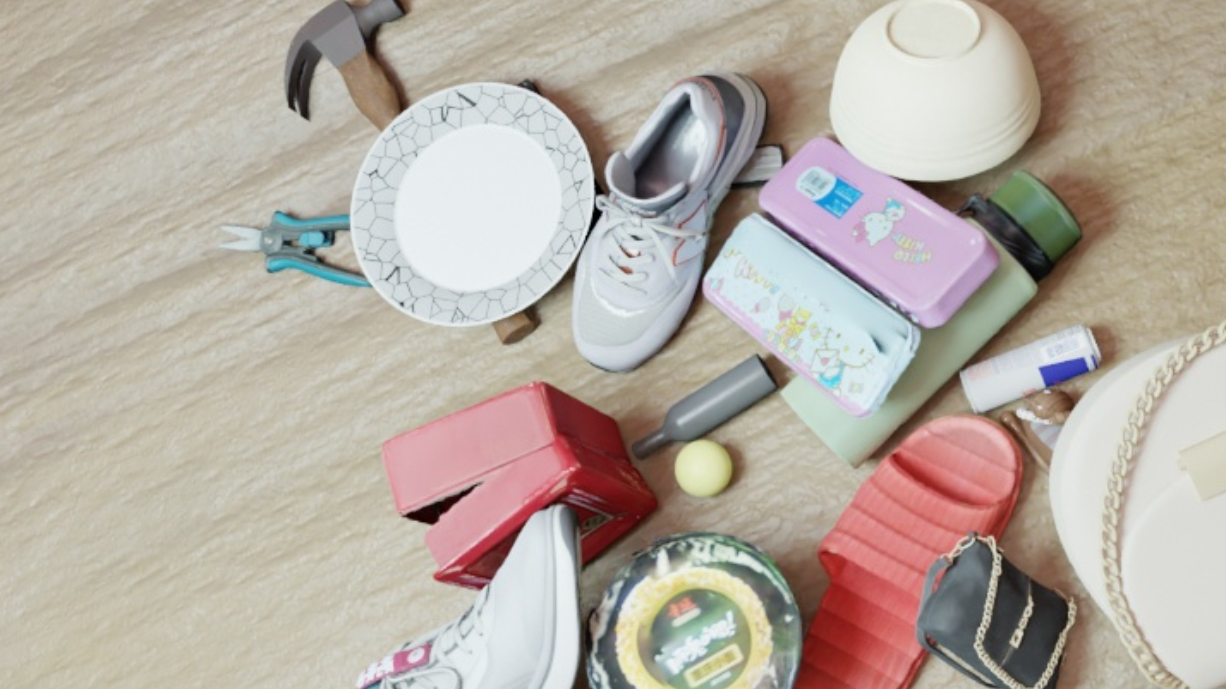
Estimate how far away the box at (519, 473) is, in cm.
107.8
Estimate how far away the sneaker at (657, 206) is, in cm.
110.8
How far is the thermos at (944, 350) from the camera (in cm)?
108.5
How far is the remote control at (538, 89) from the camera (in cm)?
120.6
